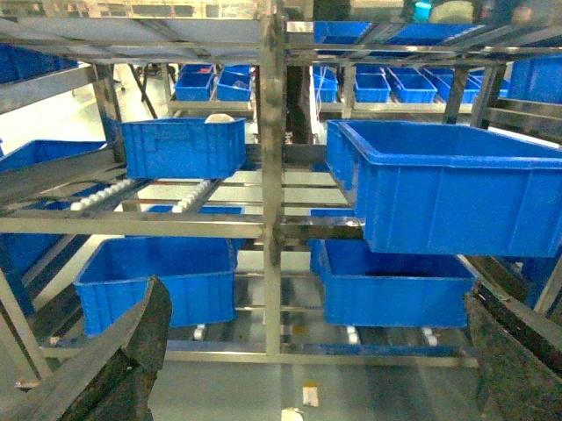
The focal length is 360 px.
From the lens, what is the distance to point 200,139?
100.6 centimetres

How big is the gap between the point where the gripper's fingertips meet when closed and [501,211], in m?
0.575

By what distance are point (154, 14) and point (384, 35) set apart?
0.452m

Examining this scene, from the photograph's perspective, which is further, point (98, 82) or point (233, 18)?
point (98, 82)

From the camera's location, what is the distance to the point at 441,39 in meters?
0.787

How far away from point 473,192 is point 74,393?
592mm

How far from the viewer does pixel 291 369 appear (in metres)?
1.203

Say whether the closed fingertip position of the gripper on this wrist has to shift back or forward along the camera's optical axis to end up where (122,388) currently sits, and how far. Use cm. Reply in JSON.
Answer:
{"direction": "back", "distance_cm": 2.0}

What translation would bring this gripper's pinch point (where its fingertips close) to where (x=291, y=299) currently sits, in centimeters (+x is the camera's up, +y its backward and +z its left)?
(-31.7, -138.2, -1.3)

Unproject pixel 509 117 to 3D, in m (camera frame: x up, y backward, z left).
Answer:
(0.325, -1.129, -0.714)

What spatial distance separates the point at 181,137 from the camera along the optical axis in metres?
1.004

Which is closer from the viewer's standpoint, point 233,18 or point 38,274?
point 233,18

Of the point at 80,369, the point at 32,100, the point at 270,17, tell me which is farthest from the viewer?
the point at 32,100

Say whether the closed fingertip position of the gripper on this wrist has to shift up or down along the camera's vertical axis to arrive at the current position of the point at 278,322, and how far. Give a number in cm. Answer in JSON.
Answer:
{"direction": "down", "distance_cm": 24.0}

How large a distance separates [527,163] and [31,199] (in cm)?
112.8

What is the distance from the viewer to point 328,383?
3.824 feet

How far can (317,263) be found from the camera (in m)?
1.331

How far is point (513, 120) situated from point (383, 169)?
2.746 ft

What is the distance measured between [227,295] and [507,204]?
2.411ft

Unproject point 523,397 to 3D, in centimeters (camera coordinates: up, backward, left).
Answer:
(-3.9, -7.7, -5.2)

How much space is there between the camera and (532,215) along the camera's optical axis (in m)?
0.571

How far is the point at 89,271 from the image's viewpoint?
101.2 centimetres

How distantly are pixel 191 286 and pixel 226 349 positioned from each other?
19.5 cm

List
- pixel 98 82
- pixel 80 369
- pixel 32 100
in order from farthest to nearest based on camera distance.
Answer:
pixel 98 82 > pixel 32 100 > pixel 80 369

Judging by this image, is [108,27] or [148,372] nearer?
[148,372]

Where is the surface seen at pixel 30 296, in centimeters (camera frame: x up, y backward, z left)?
(-21.3, -95.4, 68.8)

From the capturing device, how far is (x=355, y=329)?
40.62 inches
